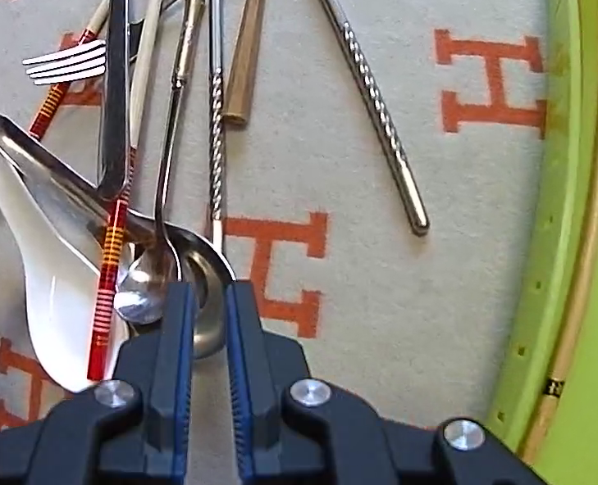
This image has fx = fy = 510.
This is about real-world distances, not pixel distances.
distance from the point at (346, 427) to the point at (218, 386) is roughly 10.1 centimeters
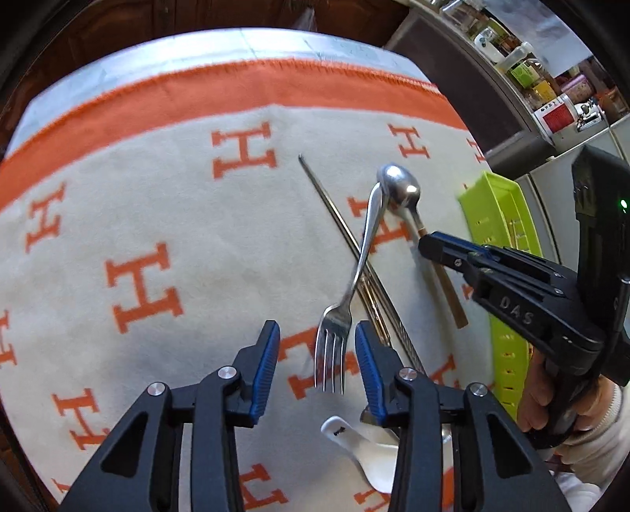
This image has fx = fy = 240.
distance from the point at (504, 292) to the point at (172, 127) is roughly 23.3 centimeters
